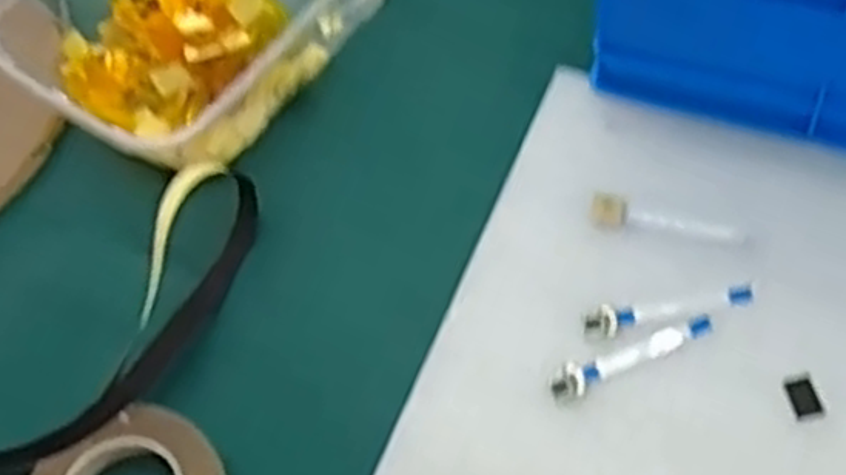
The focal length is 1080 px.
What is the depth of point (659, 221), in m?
0.391
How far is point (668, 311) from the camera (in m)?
0.375
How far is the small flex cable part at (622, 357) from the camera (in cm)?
37.0
